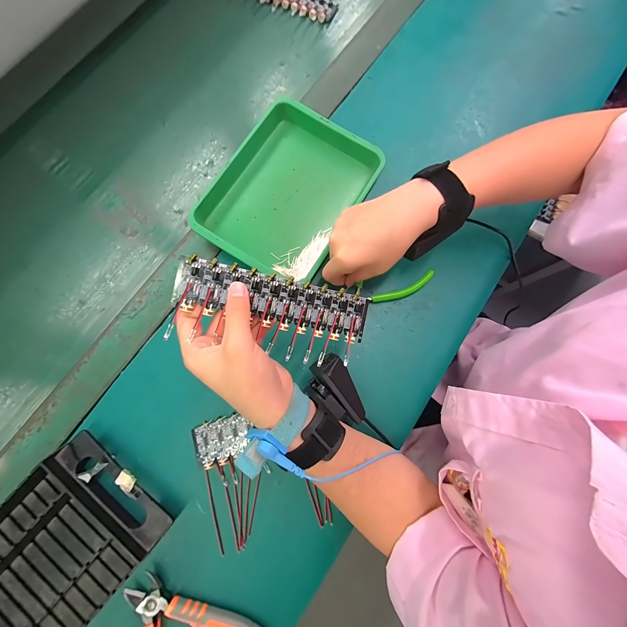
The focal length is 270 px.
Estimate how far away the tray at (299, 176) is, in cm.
34.2
